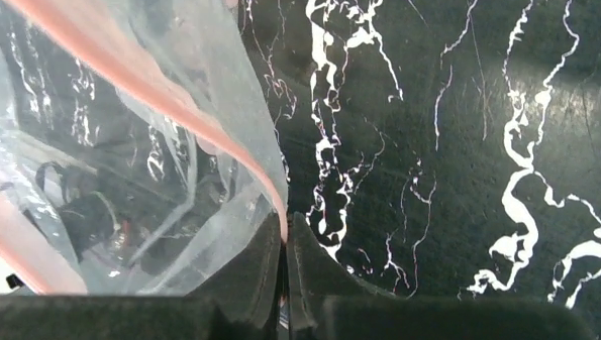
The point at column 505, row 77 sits 24.2 centimetres from the camera.
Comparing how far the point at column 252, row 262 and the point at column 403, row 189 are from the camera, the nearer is the point at column 252, row 262.
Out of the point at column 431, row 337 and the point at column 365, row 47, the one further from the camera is the point at column 365, row 47.
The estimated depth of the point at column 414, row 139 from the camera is 28.7 centimetres.
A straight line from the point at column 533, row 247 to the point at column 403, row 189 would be 8.7 centimetres long.
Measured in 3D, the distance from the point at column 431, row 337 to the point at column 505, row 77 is 24.2 centimetres.
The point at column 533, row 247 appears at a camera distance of 26.9 centimetres.
